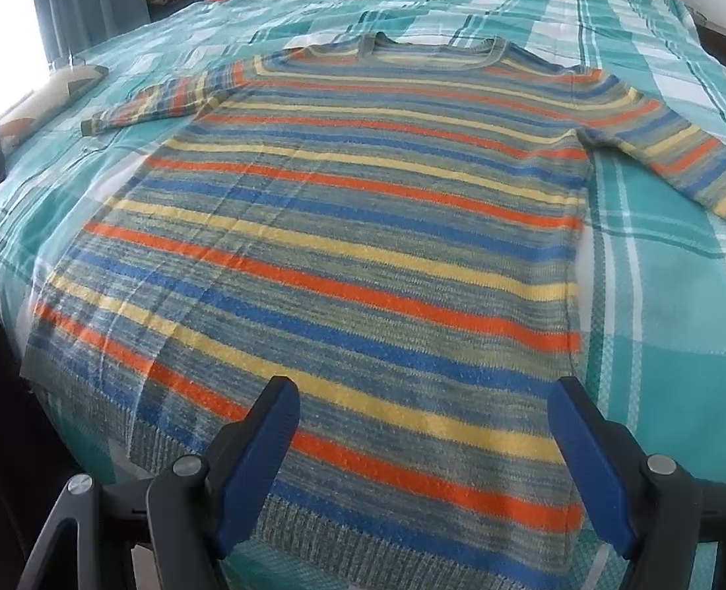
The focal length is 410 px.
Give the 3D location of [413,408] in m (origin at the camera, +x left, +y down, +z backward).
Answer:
(-0.019, 0.046, -0.157)

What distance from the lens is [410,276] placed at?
196mm

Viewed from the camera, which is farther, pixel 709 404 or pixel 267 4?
pixel 267 4

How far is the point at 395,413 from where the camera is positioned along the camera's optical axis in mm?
157

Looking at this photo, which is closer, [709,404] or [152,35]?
[709,404]

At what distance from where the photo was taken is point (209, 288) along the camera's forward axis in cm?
21.3

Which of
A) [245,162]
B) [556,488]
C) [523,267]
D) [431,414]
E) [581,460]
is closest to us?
[581,460]

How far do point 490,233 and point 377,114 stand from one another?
0.17 meters

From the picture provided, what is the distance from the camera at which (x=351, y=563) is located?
13.5 cm

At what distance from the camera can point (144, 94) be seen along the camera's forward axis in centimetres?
45.8

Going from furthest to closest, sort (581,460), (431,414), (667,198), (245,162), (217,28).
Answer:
(217,28) → (245,162) → (667,198) → (431,414) → (581,460)

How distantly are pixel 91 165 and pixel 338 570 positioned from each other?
429 mm

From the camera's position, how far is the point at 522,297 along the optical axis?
179mm

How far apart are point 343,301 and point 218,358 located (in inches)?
2.64

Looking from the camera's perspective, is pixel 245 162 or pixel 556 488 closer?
pixel 556 488

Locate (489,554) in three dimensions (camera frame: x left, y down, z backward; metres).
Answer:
(-0.043, 0.097, -0.123)

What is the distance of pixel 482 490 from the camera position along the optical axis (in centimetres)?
13.5

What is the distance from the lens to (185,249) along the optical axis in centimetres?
23.5

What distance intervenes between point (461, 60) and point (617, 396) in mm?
385

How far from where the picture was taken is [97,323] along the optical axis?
21.3 centimetres

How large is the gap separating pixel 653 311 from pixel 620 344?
0.03 metres

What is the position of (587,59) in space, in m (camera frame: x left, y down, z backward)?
(-0.266, -0.289, -0.379)

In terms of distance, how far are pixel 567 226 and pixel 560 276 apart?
39 mm
